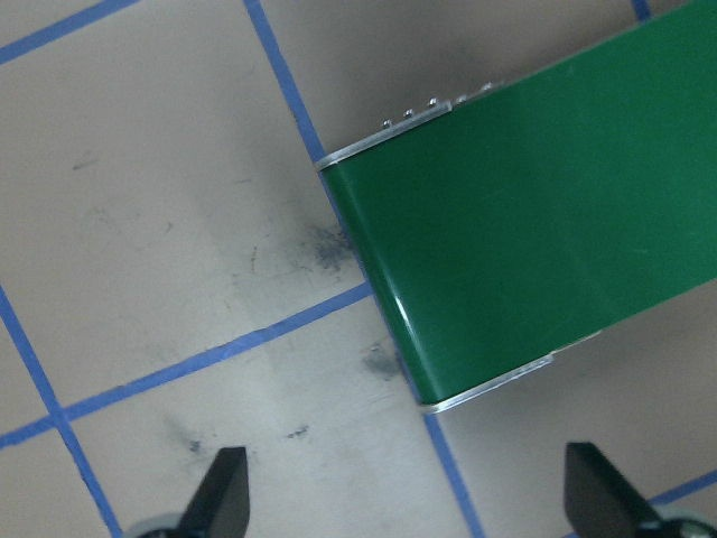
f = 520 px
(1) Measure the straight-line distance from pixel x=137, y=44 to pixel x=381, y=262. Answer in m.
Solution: 0.222 m
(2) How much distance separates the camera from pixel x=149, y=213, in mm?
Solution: 354 mm
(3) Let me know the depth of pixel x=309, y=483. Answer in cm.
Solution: 37.9 cm
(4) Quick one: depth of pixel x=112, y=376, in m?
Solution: 0.365 m
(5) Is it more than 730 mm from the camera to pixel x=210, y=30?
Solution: no
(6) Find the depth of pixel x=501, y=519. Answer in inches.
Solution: 15.3 in
